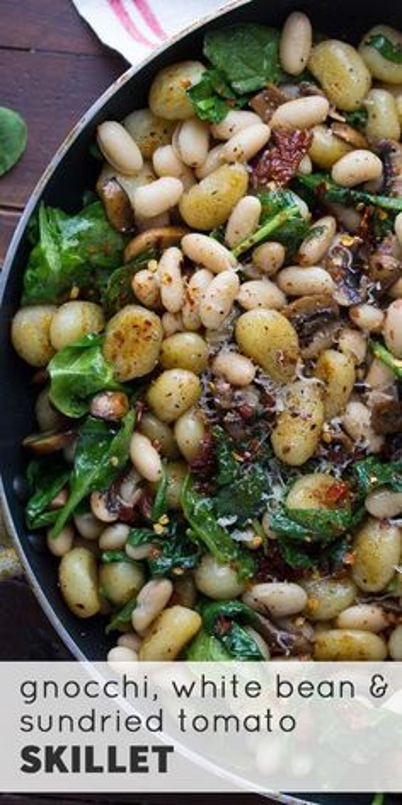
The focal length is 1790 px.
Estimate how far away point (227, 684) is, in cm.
60.5
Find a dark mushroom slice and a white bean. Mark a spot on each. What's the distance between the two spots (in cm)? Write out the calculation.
Dark mushroom slice: at (154, 241), depth ≈ 60.7 cm
White bean: at (171, 280), depth ≈ 59.5 cm
Gap across the image ≈ 1.5 cm
Depth gap = 60.7 - 59.5 = 1.2 cm
Total distance = sqrt(gap across the image^2 + depth gap^2) = sqrt(1.5^2 + 1.2^2) = 1.9 cm
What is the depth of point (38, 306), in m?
0.62
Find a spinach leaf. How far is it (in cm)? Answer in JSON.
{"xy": [96, 463], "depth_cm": 61.0}
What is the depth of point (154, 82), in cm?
61.5
